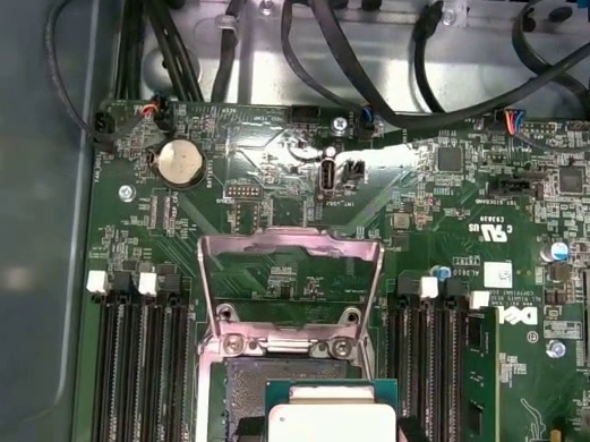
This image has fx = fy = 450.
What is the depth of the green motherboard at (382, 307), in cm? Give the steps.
Physical size ≈ 22.5 cm
Edge pixels: (84, 303), (587, 310)
Size in pixels = sqrt((587 - 84)^2 + (310 - 303)^2) = 503 px
Depth = focal length * physical size / size in pixels = 450 * 22.5 / 503 = 20.1 cm
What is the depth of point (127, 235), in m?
0.20
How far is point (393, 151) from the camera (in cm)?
20.8
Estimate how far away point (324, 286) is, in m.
0.20
